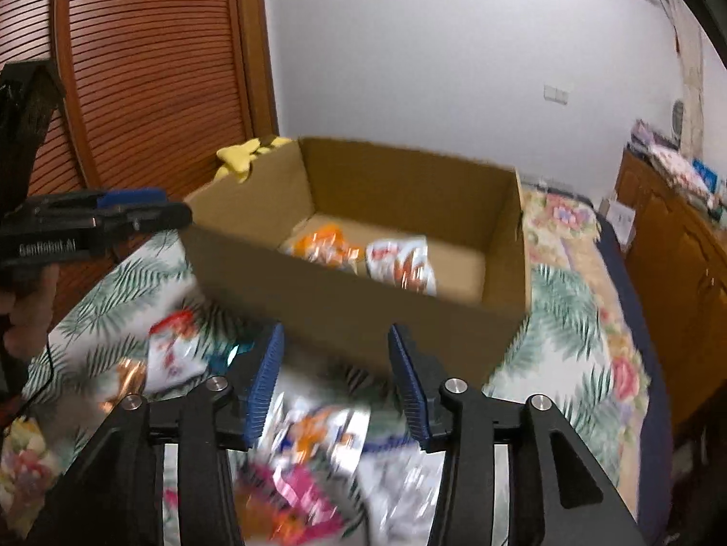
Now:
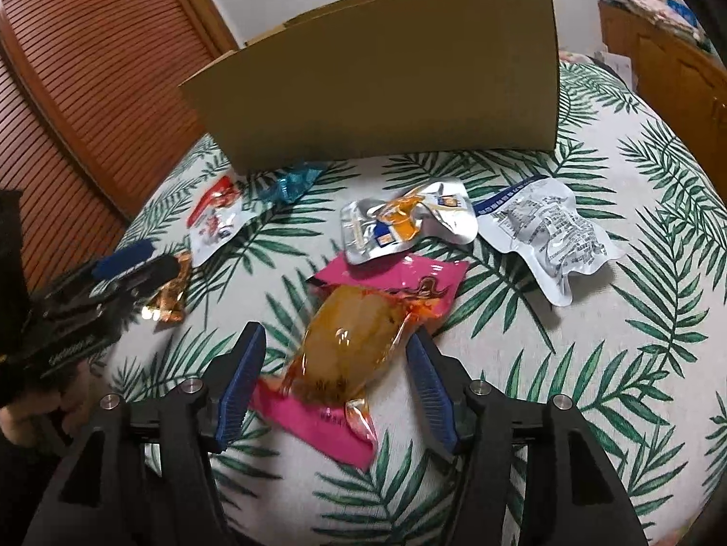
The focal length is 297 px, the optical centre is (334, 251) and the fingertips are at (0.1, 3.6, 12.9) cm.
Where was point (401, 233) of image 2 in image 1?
[299, 453]
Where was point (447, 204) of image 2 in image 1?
[344, 441]
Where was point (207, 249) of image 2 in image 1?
[160, 378]
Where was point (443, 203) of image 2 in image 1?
[340, 440]
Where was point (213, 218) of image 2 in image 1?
[171, 346]
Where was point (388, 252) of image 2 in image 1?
[285, 464]
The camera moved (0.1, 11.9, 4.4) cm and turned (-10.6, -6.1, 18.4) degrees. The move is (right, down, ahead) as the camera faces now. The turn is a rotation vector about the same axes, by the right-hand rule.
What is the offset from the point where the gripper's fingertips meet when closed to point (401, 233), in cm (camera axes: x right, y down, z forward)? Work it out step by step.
Same point in image 1: (299, 453)
Lens distortion: too large to triangulate
Depth ~ 15.9 cm
Right of the camera = (x - centre x) * depth / focal length = (401 - 334) * 15.9 / 297 = 3.6 cm
Down from the camera = (y - centre y) * depth / focal length = (233 - 251) * 15.9 / 297 = -1.0 cm
From the fingertips = (right, down, depth) - fingertips = (3.6, -1.0, 15.9) - (0.1, 3.6, 12.9) = (3.5, -4.6, 3.0) cm
Is that point where the fingertips would close? no
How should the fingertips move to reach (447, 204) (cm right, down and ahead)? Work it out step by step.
Same point in image 1: (344, 441)
Lens distortion: too large to triangulate
Depth ~ 15.9 cm
Right of the camera ~ 6.4 cm
Down from the camera ~ -2.7 cm
From the fingertips = (right, down, depth) - fingertips = (6.4, -2.7, 15.9) - (0.1, 3.6, 12.9) = (6.3, -6.3, 3.0) cm
Is that point where the fingertips would close? no
